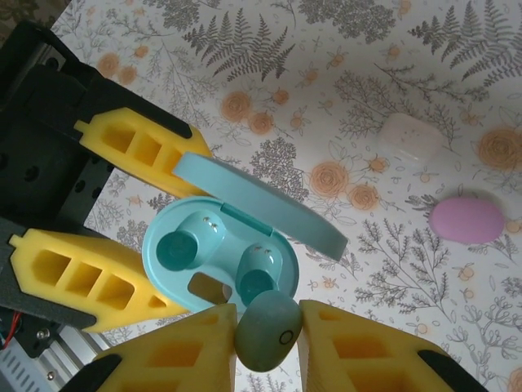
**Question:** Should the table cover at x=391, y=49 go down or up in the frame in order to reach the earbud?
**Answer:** Down.

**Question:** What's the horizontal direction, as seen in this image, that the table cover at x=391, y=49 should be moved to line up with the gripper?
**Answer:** Left.

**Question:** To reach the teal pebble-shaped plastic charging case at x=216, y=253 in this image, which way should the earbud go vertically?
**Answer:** Up.

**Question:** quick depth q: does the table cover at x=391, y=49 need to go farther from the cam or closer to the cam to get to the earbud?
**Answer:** Closer.

